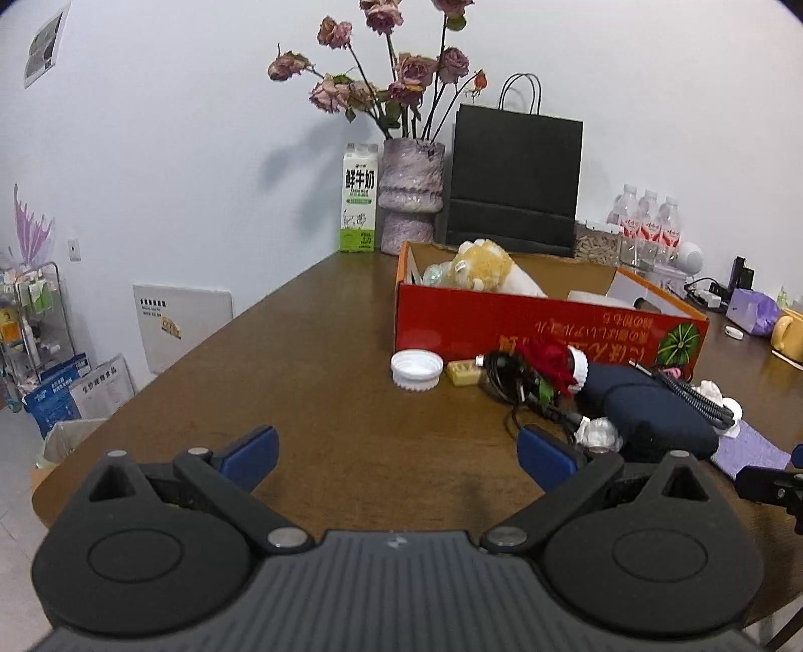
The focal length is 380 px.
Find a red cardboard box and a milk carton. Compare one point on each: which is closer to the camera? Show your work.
Red cardboard box: pixel (461, 324), depth ≈ 30.8 cm
Milk carton: pixel (361, 161), depth ≈ 71.3 cm
Depths: 30.8 < 71.3
Closer: red cardboard box
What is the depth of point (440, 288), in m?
0.297
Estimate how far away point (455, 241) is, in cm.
72.8
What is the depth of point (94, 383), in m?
1.026
